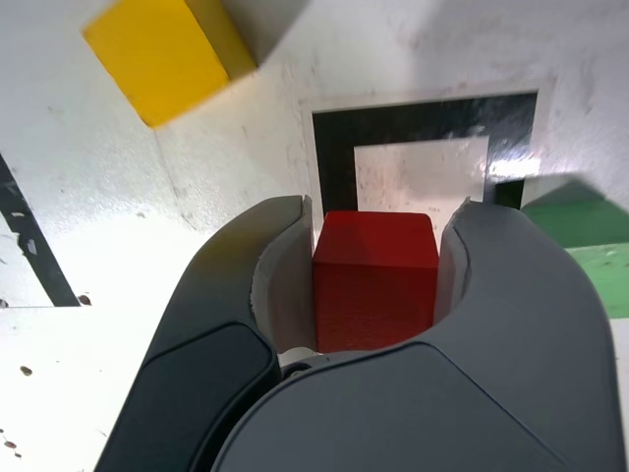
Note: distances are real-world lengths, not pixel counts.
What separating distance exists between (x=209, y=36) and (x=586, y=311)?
0.133 meters

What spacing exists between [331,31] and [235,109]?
2.16 inches

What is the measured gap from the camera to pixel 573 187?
0.179 m

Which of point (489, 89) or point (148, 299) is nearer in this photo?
point (489, 89)

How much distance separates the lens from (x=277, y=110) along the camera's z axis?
0.177 metres

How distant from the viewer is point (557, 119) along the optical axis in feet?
0.544

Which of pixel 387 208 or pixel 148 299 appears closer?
pixel 387 208

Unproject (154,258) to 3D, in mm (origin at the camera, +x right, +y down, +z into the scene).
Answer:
(-93, 13, 226)

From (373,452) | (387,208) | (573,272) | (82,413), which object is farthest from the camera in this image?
(82,413)

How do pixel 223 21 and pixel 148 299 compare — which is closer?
pixel 223 21

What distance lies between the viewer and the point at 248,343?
0.229 feet

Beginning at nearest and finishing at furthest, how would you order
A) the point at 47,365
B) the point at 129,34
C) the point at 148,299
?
the point at 129,34
the point at 148,299
the point at 47,365

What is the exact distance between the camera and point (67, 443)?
340mm

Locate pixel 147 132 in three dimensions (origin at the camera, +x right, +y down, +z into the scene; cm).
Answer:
(-8.1, -5.2, 18.9)

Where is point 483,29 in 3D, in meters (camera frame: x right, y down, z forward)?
(0.069, -0.083, 0.153)

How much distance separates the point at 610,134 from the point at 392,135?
0.094 m

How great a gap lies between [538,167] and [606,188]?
0.034 metres

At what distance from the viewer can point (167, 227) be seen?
0.707ft

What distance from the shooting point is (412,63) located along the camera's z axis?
0.162 meters

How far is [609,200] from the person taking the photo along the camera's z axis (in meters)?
0.180

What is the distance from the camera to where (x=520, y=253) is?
79 millimetres

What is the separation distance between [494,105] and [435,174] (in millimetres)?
38

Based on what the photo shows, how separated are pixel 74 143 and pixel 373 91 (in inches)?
6.05
